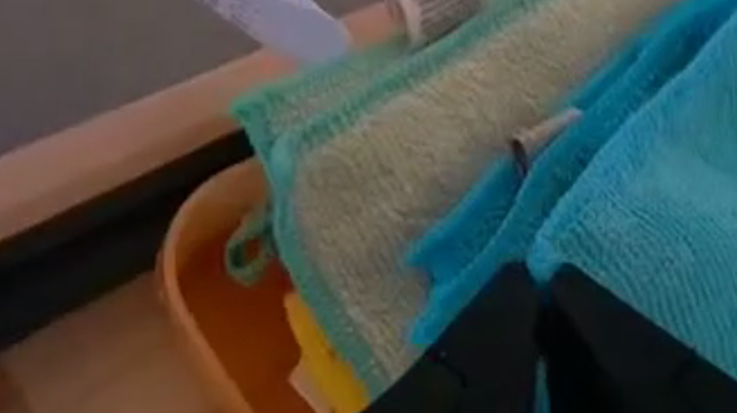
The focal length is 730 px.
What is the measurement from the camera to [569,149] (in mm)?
137

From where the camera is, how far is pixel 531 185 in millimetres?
135

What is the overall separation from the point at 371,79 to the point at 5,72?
890mm

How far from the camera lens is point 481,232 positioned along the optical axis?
136 millimetres

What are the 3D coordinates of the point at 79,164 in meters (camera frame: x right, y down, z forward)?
(-0.066, -0.010, 0.181)

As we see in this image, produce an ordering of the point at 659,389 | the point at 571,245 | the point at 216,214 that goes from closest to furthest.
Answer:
the point at 659,389 < the point at 571,245 < the point at 216,214

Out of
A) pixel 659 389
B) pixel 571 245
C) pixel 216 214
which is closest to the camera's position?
pixel 659 389

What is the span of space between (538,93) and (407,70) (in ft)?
0.095

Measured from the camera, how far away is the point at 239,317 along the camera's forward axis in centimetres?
18.1

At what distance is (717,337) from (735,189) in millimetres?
32

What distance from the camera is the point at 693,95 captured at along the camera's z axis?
0.140 meters

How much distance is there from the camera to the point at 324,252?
5.27 inches

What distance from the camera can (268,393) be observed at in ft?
0.586

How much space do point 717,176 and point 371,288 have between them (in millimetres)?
75

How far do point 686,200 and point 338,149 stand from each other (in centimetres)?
6.8

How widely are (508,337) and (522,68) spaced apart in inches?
3.27

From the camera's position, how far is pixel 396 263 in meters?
0.138

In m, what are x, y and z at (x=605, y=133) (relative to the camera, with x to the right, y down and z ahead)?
(0.048, -0.015, 0.141)

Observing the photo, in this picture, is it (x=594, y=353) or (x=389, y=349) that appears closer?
(x=594, y=353)

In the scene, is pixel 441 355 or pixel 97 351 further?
pixel 97 351

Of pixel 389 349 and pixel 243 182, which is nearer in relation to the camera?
pixel 389 349

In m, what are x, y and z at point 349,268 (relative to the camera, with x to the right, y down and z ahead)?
(-0.003, 0.011, 0.135)

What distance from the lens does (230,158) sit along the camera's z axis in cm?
19.3
